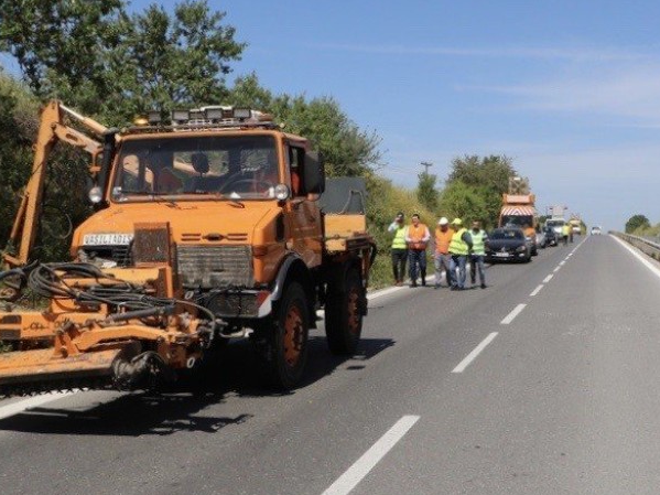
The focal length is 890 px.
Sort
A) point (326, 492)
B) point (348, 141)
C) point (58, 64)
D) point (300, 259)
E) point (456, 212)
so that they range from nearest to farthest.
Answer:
point (326, 492), point (300, 259), point (58, 64), point (348, 141), point (456, 212)

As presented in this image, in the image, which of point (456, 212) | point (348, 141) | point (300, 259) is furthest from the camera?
point (456, 212)

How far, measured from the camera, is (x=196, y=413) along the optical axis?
758 centimetres

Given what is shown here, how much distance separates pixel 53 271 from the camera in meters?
7.30

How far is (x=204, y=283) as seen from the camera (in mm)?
7958

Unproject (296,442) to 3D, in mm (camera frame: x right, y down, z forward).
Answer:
(-232, 1397, 6483)

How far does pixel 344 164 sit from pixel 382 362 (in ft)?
104

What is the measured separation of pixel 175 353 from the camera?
702 centimetres

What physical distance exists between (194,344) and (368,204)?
32.2 meters

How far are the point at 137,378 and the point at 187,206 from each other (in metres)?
2.46

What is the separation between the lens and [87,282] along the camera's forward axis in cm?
729

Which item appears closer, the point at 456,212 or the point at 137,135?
the point at 137,135

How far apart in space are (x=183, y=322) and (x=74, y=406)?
1.57m

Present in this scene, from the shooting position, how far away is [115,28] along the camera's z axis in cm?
2120

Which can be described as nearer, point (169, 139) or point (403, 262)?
point (169, 139)

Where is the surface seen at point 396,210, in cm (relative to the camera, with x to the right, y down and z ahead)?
(366, -207, 4932)

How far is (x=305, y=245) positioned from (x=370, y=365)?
5.69ft

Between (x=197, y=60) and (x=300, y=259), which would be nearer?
(x=300, y=259)

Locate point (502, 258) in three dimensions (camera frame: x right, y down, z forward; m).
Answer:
(7.29, 0.47, 37.23)

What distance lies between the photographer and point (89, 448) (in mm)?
6498

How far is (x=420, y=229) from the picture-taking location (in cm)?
2243

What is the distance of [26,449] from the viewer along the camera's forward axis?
6496 mm

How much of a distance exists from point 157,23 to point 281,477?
794 inches
